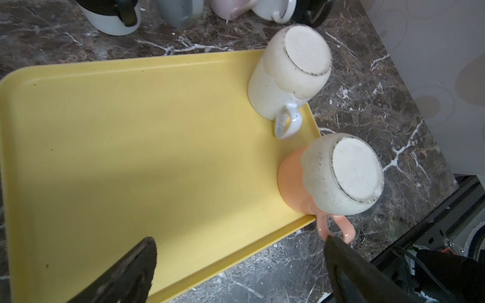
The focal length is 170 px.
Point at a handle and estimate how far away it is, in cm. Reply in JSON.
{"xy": [290, 110], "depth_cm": 22.3}
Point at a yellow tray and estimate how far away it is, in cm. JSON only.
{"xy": [140, 148], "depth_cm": 21.1}
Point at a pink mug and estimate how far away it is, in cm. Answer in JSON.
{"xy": [331, 176], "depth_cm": 16.8}
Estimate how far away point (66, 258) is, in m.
0.166
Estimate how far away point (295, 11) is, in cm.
34.4
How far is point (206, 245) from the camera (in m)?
0.205
